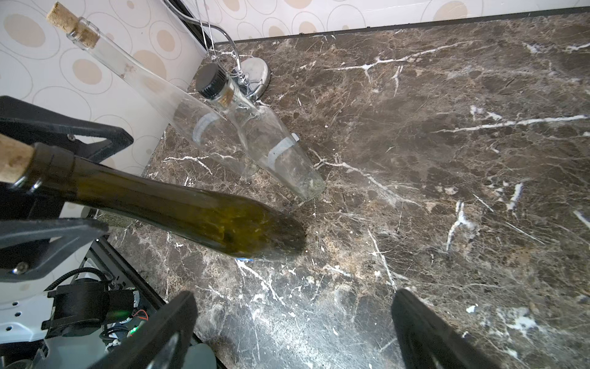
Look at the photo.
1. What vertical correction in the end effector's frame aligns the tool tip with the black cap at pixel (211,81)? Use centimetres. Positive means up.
8.2
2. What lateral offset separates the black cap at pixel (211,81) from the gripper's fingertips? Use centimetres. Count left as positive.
7.1
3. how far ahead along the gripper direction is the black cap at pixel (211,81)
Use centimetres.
12.9
